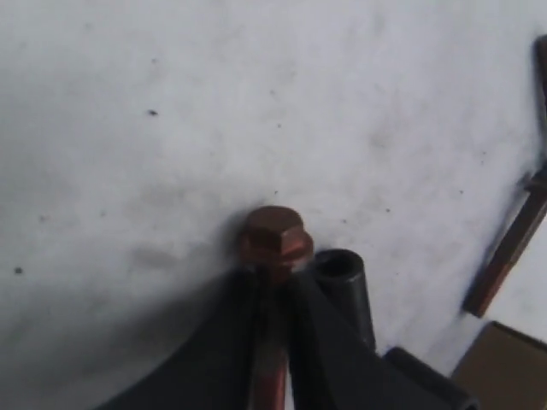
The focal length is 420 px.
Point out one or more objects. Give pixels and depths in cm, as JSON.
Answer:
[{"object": "black sleeve", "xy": [346, 295], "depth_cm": 12.3}, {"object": "copper bolt", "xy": [273, 239], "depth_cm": 10.2}]

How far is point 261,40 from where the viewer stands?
110 mm

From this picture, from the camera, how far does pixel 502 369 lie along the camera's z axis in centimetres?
19.3

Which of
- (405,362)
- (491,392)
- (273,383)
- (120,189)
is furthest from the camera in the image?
(491,392)

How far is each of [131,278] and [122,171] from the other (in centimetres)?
2.8

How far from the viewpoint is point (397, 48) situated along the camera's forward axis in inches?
5.40

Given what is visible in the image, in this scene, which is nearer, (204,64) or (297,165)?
(204,64)

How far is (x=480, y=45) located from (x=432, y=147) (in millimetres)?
43

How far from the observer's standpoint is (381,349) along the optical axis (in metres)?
0.170

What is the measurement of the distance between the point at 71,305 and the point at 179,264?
0.089 ft

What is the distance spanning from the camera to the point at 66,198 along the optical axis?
3.71 inches

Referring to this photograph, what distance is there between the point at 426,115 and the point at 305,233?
0.248ft

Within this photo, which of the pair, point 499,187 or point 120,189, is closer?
point 120,189

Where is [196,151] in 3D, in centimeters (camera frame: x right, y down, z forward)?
(-2.0, -0.9, 10.8)

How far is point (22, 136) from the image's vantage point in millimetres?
87

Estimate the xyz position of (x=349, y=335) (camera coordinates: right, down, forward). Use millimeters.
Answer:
(15, 30, 84)

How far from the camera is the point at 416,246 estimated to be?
6.60 inches

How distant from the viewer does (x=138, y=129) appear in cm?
9.9
